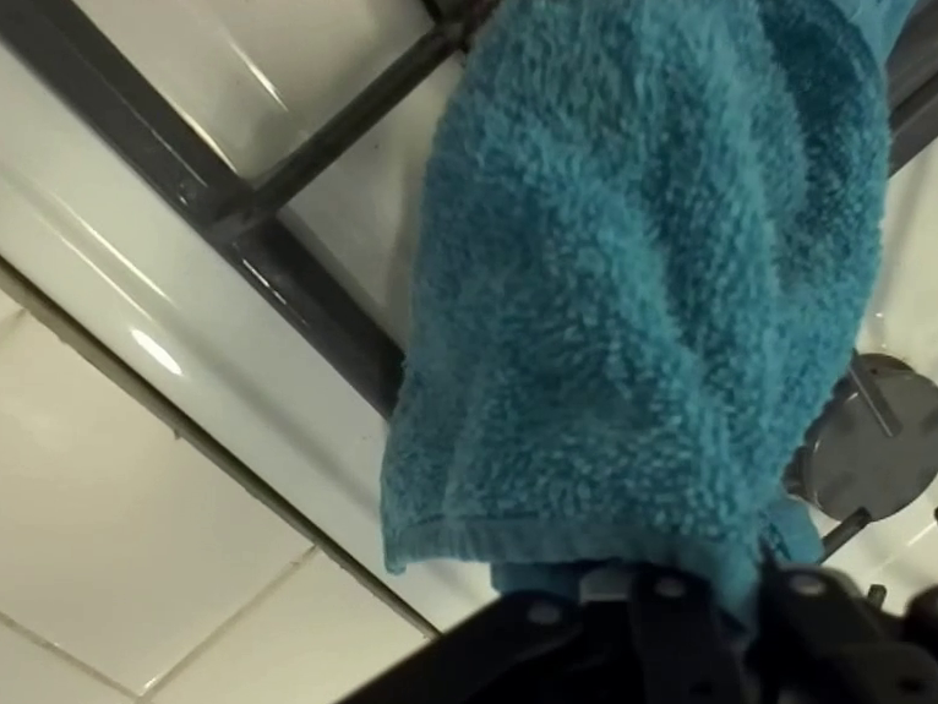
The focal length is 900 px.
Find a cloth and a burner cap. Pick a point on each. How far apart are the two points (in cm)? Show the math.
Cloth: at (648, 300), depth ≈ 13.8 cm
Burner cap: at (881, 441), depth ≈ 35.6 cm
Gap in the image plane ≈ 12.3 cm
Depth gap = 35.6 − 13.8 = 21.8 cm
Total distance = √(gap in the image plane² + depth gap²) = √(12.3² + 21.8²) = 25.0 cm
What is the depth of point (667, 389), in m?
0.13
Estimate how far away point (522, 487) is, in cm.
13.5
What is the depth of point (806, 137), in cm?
15.4
